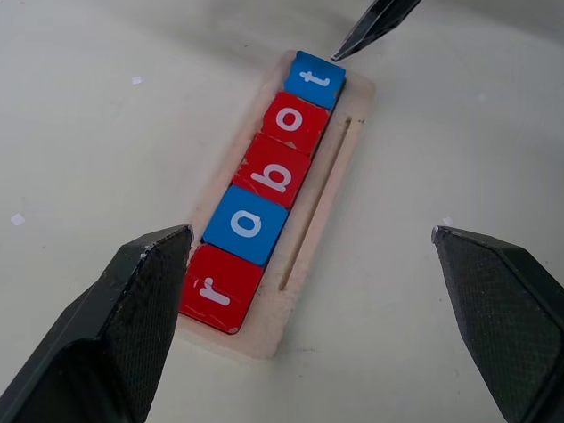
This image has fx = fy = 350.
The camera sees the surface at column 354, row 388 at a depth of 152 mm.
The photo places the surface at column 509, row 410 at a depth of 68 mm.
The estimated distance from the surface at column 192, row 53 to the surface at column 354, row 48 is 95 mm.
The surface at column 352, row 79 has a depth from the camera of 215 mm.
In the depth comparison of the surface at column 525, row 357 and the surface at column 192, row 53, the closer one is the surface at column 525, row 357.
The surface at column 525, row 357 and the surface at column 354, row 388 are 102 mm apart.
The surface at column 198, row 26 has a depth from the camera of 218 mm.
